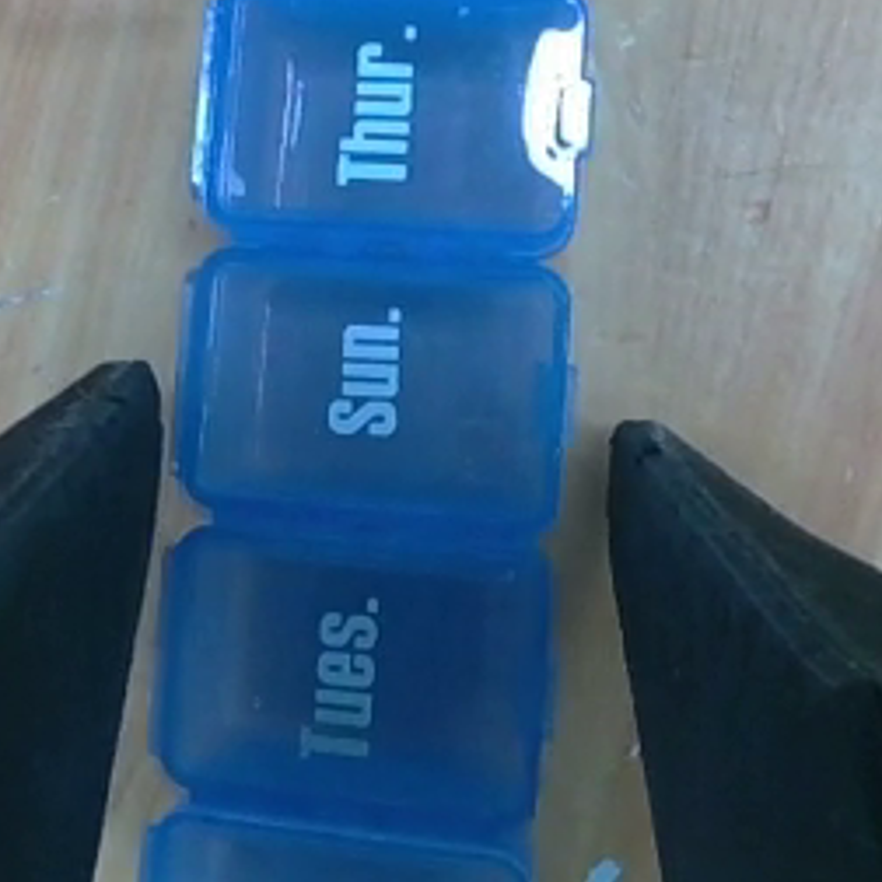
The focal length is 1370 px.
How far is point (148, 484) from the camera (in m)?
0.15
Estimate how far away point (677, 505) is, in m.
0.12
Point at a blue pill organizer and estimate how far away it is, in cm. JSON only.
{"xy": [369, 113], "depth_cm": 13.8}
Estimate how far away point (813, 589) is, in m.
0.09
